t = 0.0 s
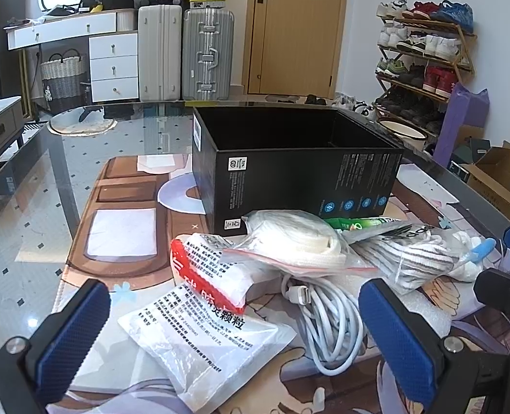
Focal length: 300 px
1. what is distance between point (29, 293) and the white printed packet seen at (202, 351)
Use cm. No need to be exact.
Just about 13 centimeters.
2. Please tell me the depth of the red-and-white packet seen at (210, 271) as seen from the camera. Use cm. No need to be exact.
15 centimeters or so.
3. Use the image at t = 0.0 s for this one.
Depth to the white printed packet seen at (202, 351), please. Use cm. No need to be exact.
Maybe 15 centimeters.
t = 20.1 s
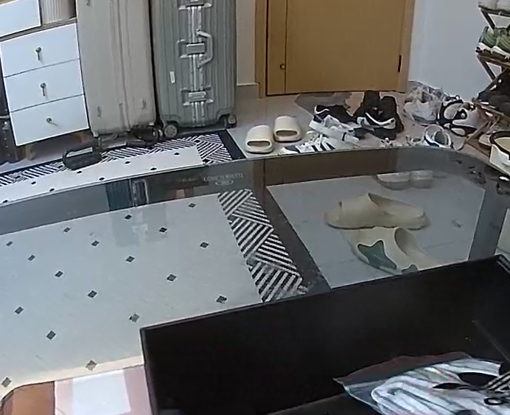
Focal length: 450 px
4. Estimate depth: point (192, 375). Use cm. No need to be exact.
I'd estimate 18 centimeters.
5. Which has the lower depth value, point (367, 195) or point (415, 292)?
Point (415, 292) is nearer the lens.
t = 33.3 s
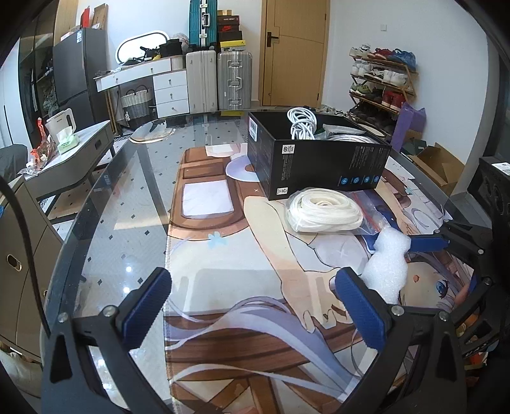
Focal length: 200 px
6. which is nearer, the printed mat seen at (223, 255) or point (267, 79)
The nearer one is the printed mat seen at (223, 255).
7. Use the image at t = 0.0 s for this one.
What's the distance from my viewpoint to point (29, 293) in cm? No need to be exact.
16 centimeters from the camera.
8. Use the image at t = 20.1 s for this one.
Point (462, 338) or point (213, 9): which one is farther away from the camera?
Point (213, 9) is more distant.
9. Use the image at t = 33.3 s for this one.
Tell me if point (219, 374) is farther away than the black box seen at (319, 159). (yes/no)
No
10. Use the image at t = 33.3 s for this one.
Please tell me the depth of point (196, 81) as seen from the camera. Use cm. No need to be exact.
155 centimeters or so.
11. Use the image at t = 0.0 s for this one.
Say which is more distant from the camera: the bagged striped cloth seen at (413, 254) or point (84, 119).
The more distant is point (84, 119).
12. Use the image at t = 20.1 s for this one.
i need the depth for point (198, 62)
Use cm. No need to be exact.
The camera is 182 centimeters from point (198, 62).
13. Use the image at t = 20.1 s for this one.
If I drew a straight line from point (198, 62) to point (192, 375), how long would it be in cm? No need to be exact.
My estimate is 179 centimeters.
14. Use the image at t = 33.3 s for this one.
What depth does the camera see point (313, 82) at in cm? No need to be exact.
Looks like 221 centimeters.
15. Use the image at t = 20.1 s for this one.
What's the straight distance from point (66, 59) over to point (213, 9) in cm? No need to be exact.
roughly 63 centimeters
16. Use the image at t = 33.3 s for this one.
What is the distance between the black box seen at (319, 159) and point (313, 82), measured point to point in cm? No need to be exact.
The distance is about 277 centimeters.
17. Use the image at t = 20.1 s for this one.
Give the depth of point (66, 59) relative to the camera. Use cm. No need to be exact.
171 centimeters or so.
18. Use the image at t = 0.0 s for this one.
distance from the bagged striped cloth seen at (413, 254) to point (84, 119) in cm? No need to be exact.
approx 56 centimeters
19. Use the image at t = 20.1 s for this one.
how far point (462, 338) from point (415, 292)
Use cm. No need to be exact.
Just about 6 centimeters.
